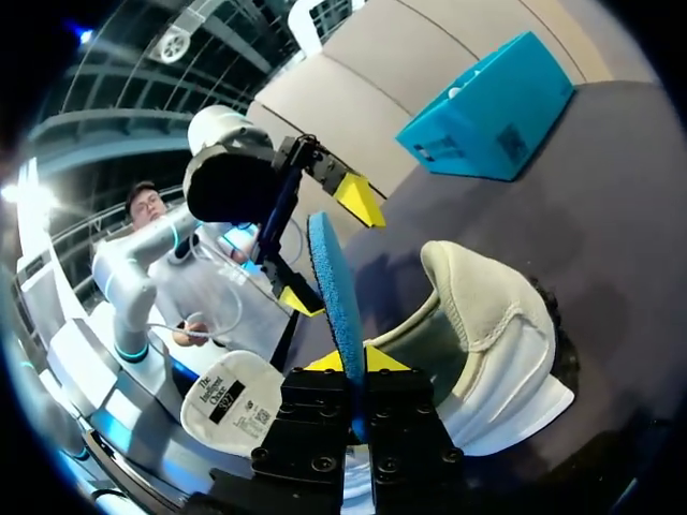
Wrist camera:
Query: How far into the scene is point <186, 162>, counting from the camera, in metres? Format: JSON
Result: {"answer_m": 4.127}
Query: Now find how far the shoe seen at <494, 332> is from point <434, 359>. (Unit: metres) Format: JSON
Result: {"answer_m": 0.060}
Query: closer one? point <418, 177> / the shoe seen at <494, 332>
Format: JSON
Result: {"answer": "shoe seen at <494, 332>"}
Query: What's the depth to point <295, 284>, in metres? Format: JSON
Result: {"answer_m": 0.193}
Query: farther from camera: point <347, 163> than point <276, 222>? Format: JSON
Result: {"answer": true}
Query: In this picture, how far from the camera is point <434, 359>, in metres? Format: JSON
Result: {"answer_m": 0.121}
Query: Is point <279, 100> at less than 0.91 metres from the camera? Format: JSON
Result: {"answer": false}
